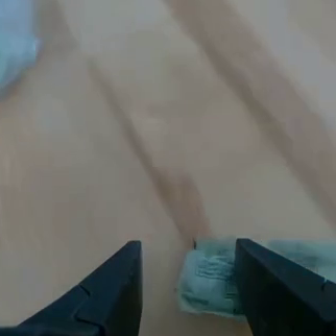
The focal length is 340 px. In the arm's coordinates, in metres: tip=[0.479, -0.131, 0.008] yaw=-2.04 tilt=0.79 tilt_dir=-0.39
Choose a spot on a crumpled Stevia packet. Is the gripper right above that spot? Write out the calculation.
Crumpled Stevia packet: at (214, 281)
Going straight down, the gripper lands at: (186, 252)
Error right in the image ≈ 0.009 m
Error up in the image ≈ -0.010 m
Image right, in the arm's axes = (cos(yaw), sin(yaw)) = (cos(-2.04), sin(-2.04)) = (-0.452, -0.892)
Image up, in the arm's axes = (-sin(yaw), cos(yaw)) = (0.892, -0.452)
Move = error right × image right + error up × image up = 0.009 × (-0.452, -0.892) + (-0.010) × (0.892, -0.452) = (-0.013, -0.004) m
Goal = tip + move = (0.479, -0.131) + (-0.013, -0.004) = (0.466, -0.135) m
Distance to move = √((-0.013)² + (-0.004)²) = 0.014 m
Lined up (within 0.02 m)? 0.014 < 0.02, so yes
